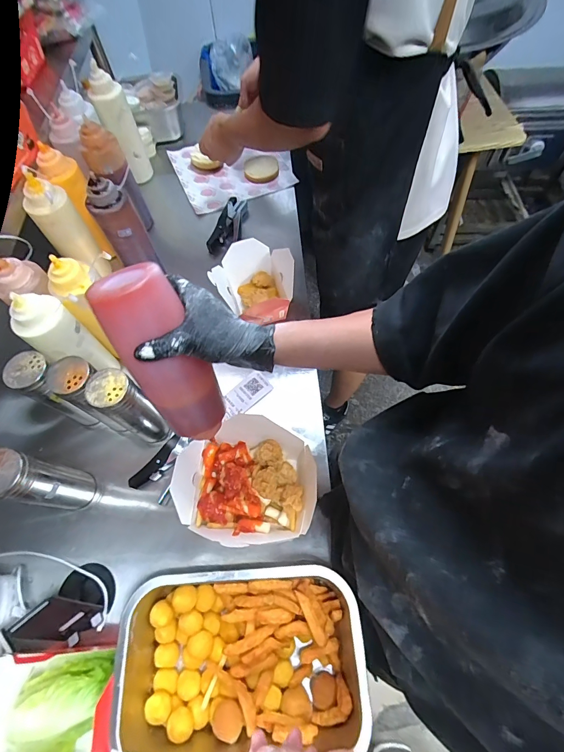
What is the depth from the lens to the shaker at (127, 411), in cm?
58.8
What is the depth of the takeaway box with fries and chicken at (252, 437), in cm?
57.3
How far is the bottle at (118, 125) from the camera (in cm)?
91.2
